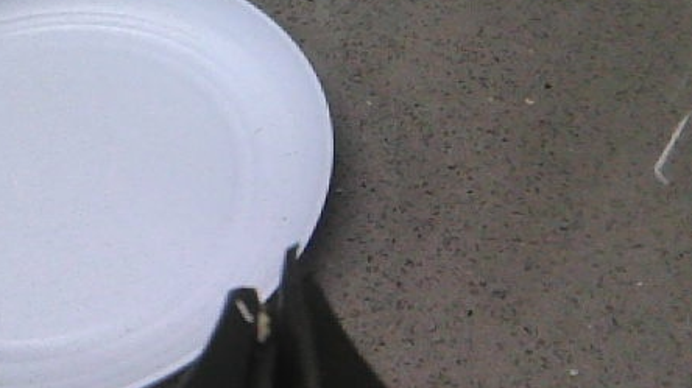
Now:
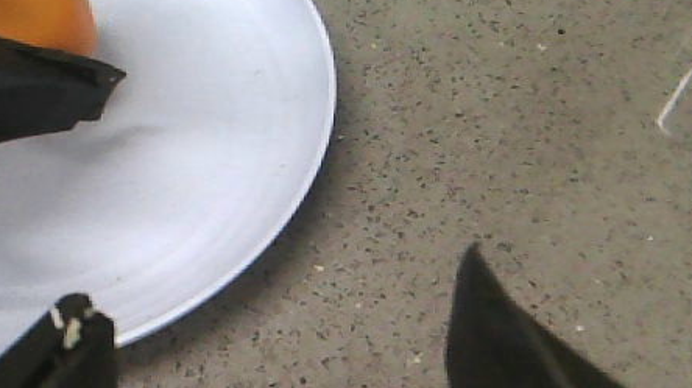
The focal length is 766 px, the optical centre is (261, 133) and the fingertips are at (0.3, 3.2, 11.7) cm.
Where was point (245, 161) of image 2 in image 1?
[248, 215]
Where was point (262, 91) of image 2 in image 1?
[263, 147]
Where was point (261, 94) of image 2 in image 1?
[262, 150]
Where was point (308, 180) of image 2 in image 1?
[308, 232]
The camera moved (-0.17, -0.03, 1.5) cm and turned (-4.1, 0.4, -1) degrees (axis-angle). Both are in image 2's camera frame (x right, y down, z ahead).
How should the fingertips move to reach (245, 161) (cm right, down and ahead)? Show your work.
Match in image 1: (248, 215)
Lens distortion: small
Corrected for the turn = (248, 215) rotated by (4.1, -0.4, 1) degrees = (242, 160)
Disparity in x = 242 - 245 = -3 px, too small to triangulate
Depth ≈ 28.8 cm
Right of the camera = (x - centre x) * depth / focal length = (245 - 261) * 28.8 / 766 = -0.6 cm
Down from the camera = (y - centre y) * depth / focal length = (161 - 133) * 28.8 / 766 = 1.1 cm
Offset = (right, down, depth) - fingertips = (-0.6, 1.1, 28.8) - (0.3, 3.2, 11.7) = (-0.9, -2.1, 17.1) cm
Between the fingers? no
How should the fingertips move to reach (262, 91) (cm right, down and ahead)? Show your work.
Match in image 1: (263, 147)
Lens distortion: small
Corrected for the turn = (263, 147) rotated by (4.1, -0.4, 1) degrees = (258, 92)
Disparity in x = 258 - 262 = -4 px, too small to triangulate
Depth ≈ 30.7 cm
Right of the camera = (x - centre x) * depth / focal length = (262 - 261) * 30.7 / 766 = 0.0 cm
Down from the camera = (y - centre y) * depth / focal length = (91 - 133) * 30.7 / 766 = -1.7 cm
Offset = (right, down, depth) - fingertips = (0.0, -1.7, 30.7) - (0.3, 3.2, 11.7) = (-0.3, -4.9, 19.0) cm
Between the fingers? no
